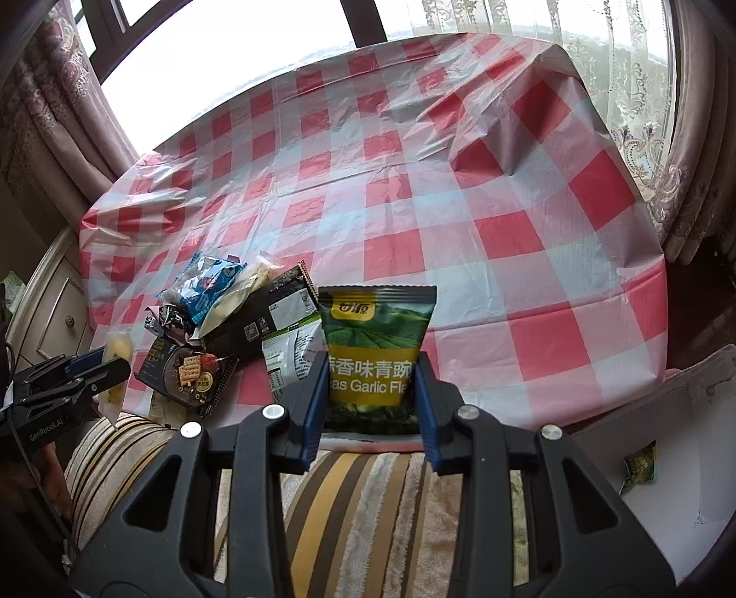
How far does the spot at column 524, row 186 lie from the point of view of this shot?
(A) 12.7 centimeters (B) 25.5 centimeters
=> (B) 25.5 centimeters
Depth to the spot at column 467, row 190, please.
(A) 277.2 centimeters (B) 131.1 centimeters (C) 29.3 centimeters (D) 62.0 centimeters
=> (C) 29.3 centimeters
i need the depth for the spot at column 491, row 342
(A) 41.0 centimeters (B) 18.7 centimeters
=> (B) 18.7 centimeters
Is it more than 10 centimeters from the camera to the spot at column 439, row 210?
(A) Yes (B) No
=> (A) Yes
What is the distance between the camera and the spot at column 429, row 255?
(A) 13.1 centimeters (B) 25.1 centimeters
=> (B) 25.1 centimeters
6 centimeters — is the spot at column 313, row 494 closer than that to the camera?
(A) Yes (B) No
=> (B) No
